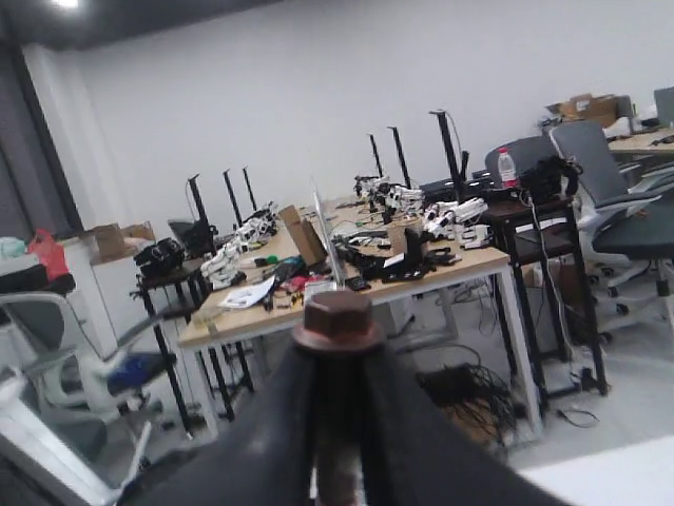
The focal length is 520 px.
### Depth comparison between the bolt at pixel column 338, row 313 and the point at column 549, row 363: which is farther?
The point at column 549, row 363

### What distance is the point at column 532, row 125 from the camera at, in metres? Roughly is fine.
4.17 metres

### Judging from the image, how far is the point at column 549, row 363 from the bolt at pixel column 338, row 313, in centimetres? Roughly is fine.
251 centimetres

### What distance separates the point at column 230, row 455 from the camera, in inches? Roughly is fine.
3 inches

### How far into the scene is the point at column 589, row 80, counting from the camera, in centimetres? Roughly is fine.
409 centimetres

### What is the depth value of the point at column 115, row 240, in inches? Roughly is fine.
128 inches

